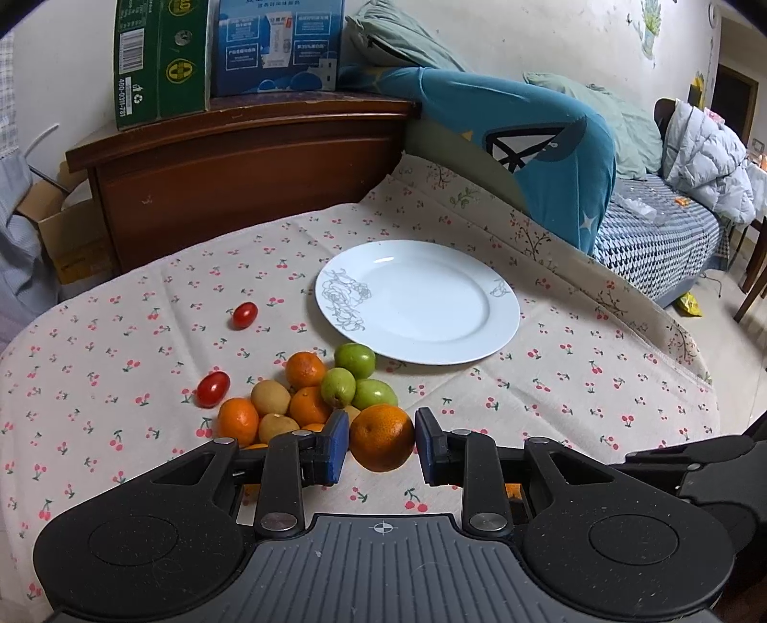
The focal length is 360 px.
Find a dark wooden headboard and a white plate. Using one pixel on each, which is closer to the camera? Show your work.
Dark wooden headboard: at (240, 168), depth ≈ 40.8 cm
White plate: at (480, 345), depth ≈ 30.5 cm
Depths: 30.5 < 40.8
Closer to the camera: white plate
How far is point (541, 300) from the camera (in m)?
0.39
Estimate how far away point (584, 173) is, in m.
0.31
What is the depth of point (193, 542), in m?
0.05
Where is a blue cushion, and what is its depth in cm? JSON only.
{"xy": [528, 144], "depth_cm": 34.4}
